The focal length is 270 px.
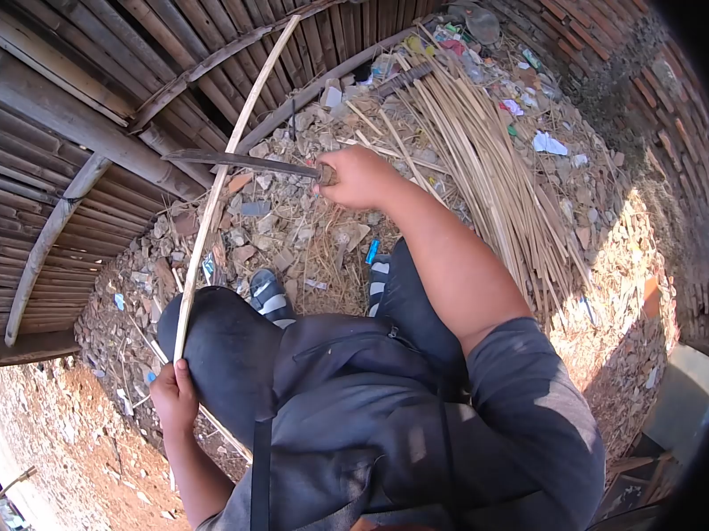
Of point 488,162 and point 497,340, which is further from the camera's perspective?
point 488,162

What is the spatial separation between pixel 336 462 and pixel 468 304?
0.227 m

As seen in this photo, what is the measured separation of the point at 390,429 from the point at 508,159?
2.713 feet

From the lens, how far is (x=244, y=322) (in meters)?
0.399

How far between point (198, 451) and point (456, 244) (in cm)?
48.3

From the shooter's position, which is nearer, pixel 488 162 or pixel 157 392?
pixel 157 392

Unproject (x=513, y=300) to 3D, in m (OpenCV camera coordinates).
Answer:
(0.188, 0.041, 0.280)

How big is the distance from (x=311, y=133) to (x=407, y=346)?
681mm

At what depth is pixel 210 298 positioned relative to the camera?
0.373m

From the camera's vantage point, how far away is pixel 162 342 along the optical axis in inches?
13.88

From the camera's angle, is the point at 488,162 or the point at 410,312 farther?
the point at 488,162

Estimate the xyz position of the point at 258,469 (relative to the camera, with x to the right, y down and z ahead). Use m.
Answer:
(-0.086, 0.200, 0.197)

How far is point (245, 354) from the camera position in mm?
368

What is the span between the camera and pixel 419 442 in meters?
0.216

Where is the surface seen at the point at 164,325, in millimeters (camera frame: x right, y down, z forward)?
(-299, 99, 348)

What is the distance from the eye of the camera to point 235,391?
13.80 inches

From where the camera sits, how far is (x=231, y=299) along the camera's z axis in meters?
0.403

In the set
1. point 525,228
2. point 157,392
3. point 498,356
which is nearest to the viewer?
point 498,356

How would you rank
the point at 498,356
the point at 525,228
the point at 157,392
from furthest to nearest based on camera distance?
the point at 525,228
the point at 157,392
the point at 498,356

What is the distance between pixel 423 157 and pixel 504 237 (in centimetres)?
34.4

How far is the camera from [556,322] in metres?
0.743

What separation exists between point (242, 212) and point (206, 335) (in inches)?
19.08

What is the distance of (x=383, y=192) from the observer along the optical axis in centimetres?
33.5
